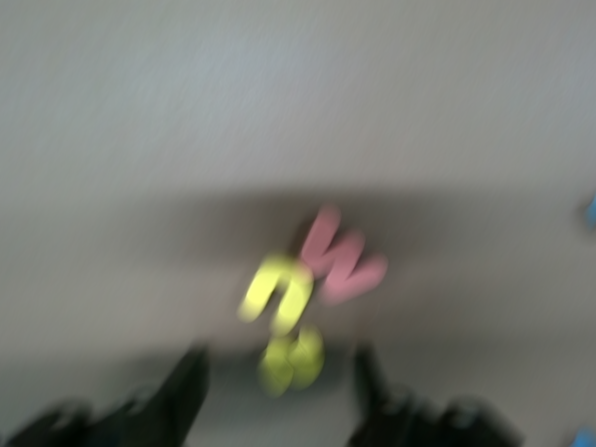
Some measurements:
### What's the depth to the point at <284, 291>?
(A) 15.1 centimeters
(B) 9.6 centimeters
A

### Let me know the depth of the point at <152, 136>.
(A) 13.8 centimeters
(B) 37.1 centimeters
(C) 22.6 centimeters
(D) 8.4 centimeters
A

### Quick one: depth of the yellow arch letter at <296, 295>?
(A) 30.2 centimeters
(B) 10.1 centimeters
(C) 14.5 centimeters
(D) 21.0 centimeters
C

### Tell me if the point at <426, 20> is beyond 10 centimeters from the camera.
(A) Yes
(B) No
A

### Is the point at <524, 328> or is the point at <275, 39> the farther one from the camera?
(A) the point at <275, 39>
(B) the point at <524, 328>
B

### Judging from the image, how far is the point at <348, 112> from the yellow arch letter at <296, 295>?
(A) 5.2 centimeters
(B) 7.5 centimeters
B

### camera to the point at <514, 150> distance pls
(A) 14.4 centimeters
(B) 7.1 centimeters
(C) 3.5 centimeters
A

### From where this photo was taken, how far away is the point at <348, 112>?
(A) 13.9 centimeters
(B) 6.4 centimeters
A

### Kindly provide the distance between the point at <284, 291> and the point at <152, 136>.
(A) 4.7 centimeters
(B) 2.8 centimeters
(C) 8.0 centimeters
C

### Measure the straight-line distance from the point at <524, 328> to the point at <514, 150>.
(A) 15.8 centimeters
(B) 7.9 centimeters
B

